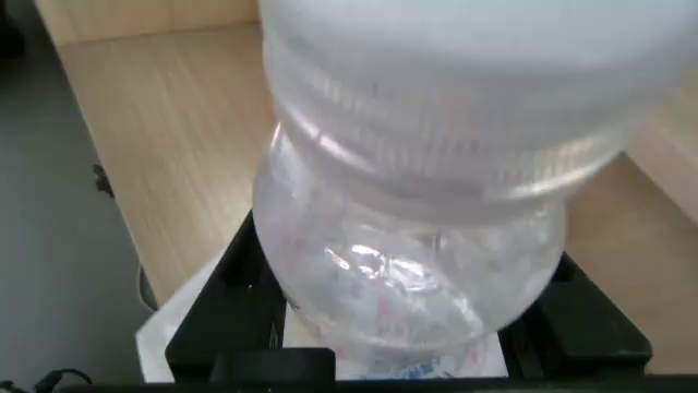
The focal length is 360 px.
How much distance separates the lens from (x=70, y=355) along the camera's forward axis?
2.443ft

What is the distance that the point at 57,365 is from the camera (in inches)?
29.08

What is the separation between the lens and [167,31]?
46.1 centimetres

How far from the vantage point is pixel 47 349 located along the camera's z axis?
0.74 meters
